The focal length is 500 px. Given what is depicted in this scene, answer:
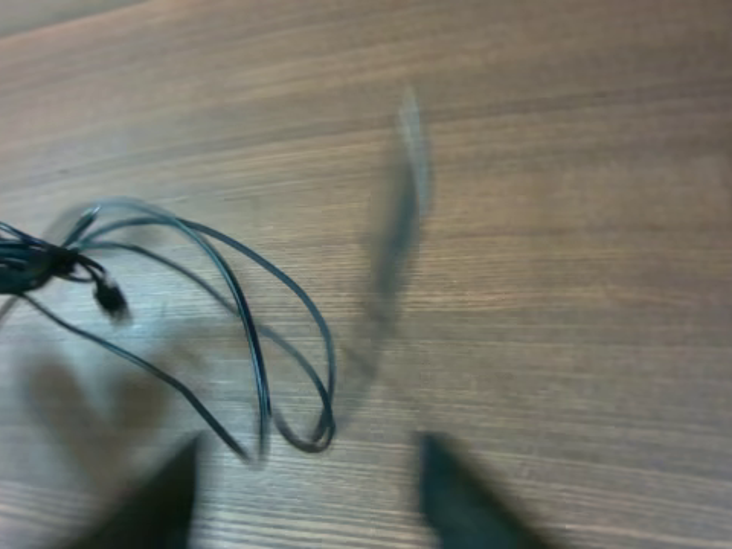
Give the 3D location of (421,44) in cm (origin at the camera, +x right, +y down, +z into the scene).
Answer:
(4.5, -19.2, 41.8)

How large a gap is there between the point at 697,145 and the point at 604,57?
9.5 centimetres

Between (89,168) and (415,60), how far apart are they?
1.021 feet

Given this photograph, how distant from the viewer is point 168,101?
45.5cm

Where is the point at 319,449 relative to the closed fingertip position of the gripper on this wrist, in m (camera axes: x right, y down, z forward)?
(-0.019, 0.072, 0.205)

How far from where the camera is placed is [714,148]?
1.089 ft

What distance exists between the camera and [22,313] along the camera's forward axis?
38.5 centimetres

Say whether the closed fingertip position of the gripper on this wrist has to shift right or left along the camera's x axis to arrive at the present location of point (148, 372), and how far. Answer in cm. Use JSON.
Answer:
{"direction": "left", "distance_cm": 14.7}

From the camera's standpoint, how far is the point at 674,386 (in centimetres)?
28.1

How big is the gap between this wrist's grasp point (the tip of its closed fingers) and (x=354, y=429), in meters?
0.214

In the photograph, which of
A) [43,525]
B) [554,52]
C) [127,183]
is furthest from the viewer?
[127,183]

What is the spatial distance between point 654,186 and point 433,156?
5.59 inches

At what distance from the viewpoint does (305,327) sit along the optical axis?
333 mm

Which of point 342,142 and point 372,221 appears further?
point 342,142

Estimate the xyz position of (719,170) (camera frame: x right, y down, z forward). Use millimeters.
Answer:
(217, -65, 326)

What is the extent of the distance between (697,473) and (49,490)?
39.0cm

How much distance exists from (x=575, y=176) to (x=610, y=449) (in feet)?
0.565

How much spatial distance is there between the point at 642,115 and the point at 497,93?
3.82 inches

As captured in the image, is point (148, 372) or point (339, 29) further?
point (339, 29)

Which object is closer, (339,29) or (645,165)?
(645,165)

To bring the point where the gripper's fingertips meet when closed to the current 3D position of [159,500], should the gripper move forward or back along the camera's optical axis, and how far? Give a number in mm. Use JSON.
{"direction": "back", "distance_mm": 30}

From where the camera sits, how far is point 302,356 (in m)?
0.325

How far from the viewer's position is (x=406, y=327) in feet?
1.053

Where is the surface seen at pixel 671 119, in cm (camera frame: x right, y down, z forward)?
(20.1, -10.2, 34.6)

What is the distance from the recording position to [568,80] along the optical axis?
0.375m

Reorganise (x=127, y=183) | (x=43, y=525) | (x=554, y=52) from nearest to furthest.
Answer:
(x=43, y=525)
(x=554, y=52)
(x=127, y=183)

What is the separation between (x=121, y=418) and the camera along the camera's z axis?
0.330 m
